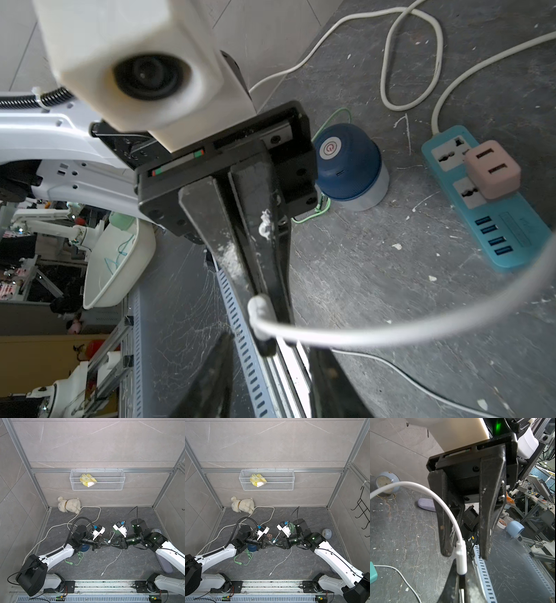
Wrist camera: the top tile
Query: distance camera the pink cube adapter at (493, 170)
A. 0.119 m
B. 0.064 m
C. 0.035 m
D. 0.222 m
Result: D.
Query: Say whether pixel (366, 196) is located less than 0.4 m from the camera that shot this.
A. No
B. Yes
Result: B.
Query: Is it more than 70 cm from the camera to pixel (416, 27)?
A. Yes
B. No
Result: B.
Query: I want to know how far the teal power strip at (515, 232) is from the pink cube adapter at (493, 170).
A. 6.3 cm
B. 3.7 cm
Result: A.
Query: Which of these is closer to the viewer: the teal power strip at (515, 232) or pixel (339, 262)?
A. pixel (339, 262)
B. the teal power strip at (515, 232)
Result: B.
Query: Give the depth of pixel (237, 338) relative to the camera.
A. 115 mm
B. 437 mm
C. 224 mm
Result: B.
